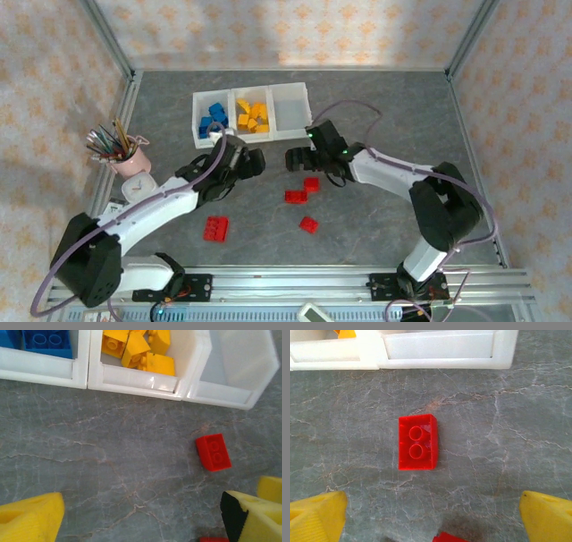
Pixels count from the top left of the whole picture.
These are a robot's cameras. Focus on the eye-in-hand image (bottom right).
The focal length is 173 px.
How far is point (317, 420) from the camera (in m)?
0.22
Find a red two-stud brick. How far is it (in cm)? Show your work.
Position in the image: (418, 442)
Edge pixels: (418, 415), (418, 469)
Apparent size = 469 − 415 = 54 px
True size ≈ 4.7 cm
Depth = focal length × true size / apparent size = 173 × 4.7 / 54 = 15.1 cm
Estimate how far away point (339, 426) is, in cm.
20.5
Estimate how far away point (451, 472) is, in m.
0.16
